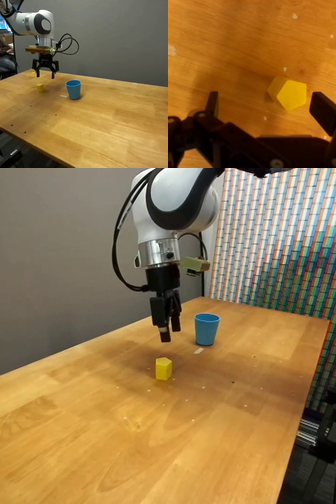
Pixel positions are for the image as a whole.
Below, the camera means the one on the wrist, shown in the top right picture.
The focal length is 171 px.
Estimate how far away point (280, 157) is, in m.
0.071
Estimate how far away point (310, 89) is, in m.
0.269
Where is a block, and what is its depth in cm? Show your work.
Location: (291, 94)
Edges: (267, 89), (306, 99)
Span in the image = sqrt((306 - 267)^2 + (99 - 89)^2) = 40 px
True span: about 5.5 cm
Distance = focal length * true span / span in the image = 171 * 5.5 / 40 = 23.5 cm
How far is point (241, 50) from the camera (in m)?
0.250
